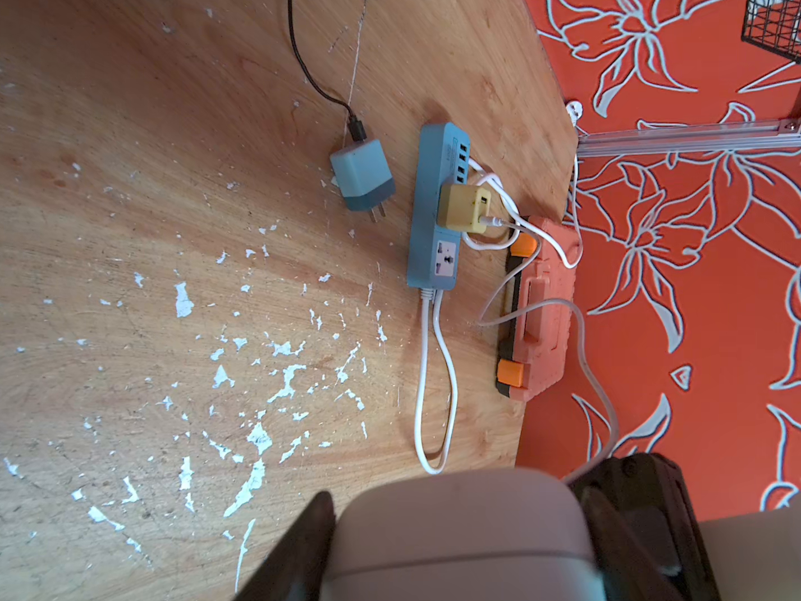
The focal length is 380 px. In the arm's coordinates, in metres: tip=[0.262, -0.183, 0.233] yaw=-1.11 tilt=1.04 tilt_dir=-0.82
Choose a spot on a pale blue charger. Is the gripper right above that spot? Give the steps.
Pale blue charger: pixel (362, 178)
Spot straight below the gripper: (120, 348)
Offset right in the picture ≈ 0.158 m
Offset up in the picture ≈ 0.090 m
Picture right, in the arm's axes = (cos(yaw), sin(yaw)) = (cos(-1.11), sin(-1.11)) = (0.445, -0.896)
Picture up, in the arm's axes = (-sin(yaw), cos(yaw)) = (0.896, 0.445)
Move = offset right * picture right + offset up * picture up = 0.158 * (0.445, -0.896) + 0.090 * (0.896, 0.445) = (0.151, -0.102) m
New position = tip + move = (0.262, -0.183) + (0.151, -0.102) = (0.413, -0.285) m
Distance to move = sqrt(0.151^2 + (-0.102)^2) = 0.182 m
Lined up (within 0.02 m)? 0.182 >= 0.02, so no
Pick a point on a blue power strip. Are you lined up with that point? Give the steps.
Blue power strip: pixel (430, 208)
Spot straight below the gripper: (120, 348)
Offset right in the picture ≈ 0.250 m
Offset up in the picture ≈ 0.068 m
Picture right, in the arm's axes = (cos(yaw), sin(yaw)) = (cos(-1.11), sin(-1.11)) = (0.445, -0.896)
Picture up, in the arm's axes = (-sin(yaw), cos(yaw)) = (0.896, 0.445)
Move = offset right * picture right + offset up * picture up = 0.250 * (0.445, -0.896) + 0.068 * (0.896, 0.445) = (0.172, -0.194) m
New position = tip + move = (0.262, -0.183) + (0.172, -0.194) = (0.434, -0.377) m
Distance to move = sqrt(0.172^2 + (-0.194)^2) = 0.259 m
Lined up (within 0.02 m)? 0.259 >= 0.02, so no
